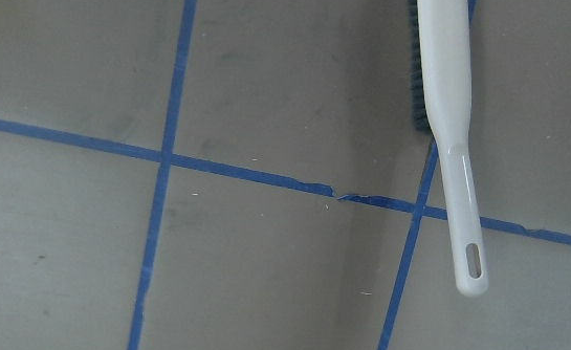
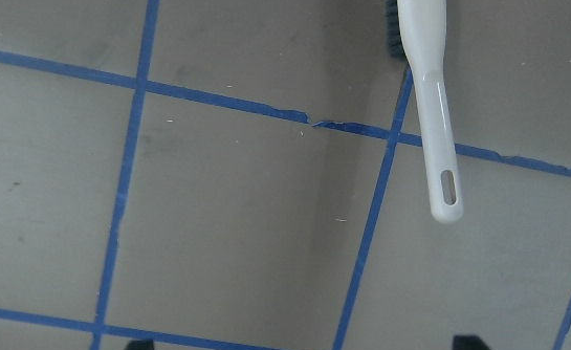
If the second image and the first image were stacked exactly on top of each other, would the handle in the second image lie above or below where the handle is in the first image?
Above.
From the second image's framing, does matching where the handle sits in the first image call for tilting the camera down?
No.
